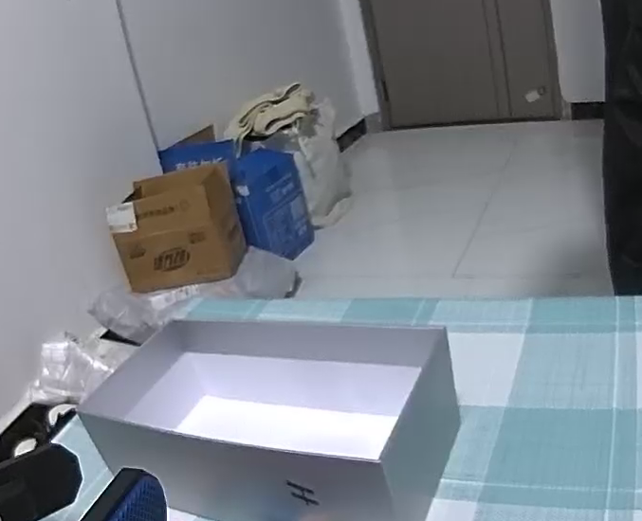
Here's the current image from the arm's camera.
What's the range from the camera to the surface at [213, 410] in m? 0.37 m.
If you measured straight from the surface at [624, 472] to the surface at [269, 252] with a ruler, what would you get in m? 1.32 m.
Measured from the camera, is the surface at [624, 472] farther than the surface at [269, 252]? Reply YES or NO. NO.
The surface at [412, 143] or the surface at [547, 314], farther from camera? The surface at [412, 143].
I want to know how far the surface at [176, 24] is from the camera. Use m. 1.57 m.
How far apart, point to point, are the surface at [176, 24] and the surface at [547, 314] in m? 1.51 m.
